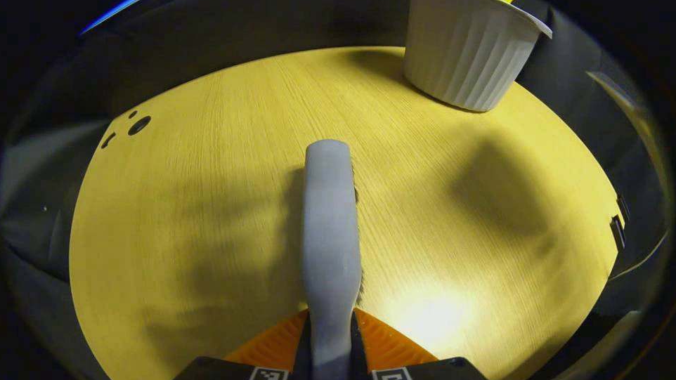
[request] Point to a bright glare, then give the depth in centimetres.
[reply] (431, 317), 13.1 cm
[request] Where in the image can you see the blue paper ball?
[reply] I'd need a view that shows the blue paper ball, and this one doesn't.
[request] Along the viewing direction, how far away is the round wooden table @ (221, 187), in centimetres?
[reply] Close to 18.4 cm.
[request] Could you estimate how far the spot at pixel (205, 116) is from the camera, in centimetres?
[reply] Estimated at 24.4 cm.
